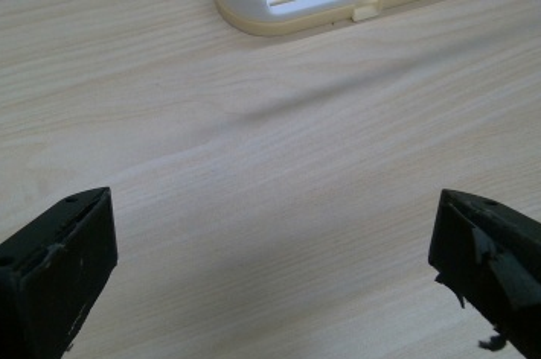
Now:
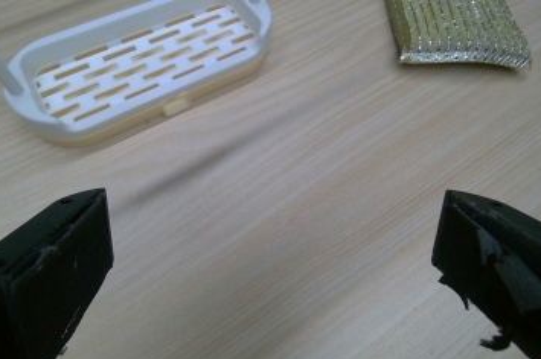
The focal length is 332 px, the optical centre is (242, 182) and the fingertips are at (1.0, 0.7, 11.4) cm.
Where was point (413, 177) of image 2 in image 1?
out of view
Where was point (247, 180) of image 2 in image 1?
[434, 95]
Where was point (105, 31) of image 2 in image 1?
out of view
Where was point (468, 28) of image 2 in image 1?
out of view
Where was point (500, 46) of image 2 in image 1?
out of view
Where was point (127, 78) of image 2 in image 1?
out of view
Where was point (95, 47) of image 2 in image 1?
out of view
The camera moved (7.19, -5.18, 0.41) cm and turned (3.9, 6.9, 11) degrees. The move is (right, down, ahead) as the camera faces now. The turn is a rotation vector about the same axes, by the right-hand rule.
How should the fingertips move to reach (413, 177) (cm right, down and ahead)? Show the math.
In image 1: out of view, so can't triangulate
Estimated depth ≈ 20.0 cm
Right of the camera = (x − centre x) × depth / focal length = (413 − 242) × 20.0 / 332 = 10.3 cm
Down from the camera = (y − centre y) × depth / focal length = (177 − 182) × 20.0 / 332 = -0.3 cm
Offset = (right, down, depth) − fingertips = (10.3, -0.3, 20.0) − (1.0, 0.7, 11.4) = (9.3, -1.0, 8.6) cm
Between the fingers? no
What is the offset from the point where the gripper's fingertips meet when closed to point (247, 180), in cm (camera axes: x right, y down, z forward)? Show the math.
In image 1: (434, 95)
Lens distortion: small
Corrected for the turn = (434, 95) rotated by (-3.9, -6.9, -11) degrees = (365, 94)
Disparity in x = 365 − 247 = 118 px
Pixels from centre = 365 − 242 = 123 px
Depth = (focal length × move right − pixels from centre × move ahead) / disparity = (332 × 7.19 − 123 × 0.41) / 118 = (2387.08 − 50.43) / 118 = 2336.65 / 118 = 19.8 cm
Right of the camera = (x − centre x) × depth / focal length = (247 − 242) × 19.8 / 332 = 0.3 cm
Down from the camera = (y − centre y) × depth / focal length = (180 − 182) × 19.8 / 332 = -0.1 cm
Offset = (right, down, depth) − fingertips = (0.3, -0.1, 19.8) − (1.0, 0.7, 11.4) = (-0.7, -0.8, 8.4) cm
Between the fingers? no
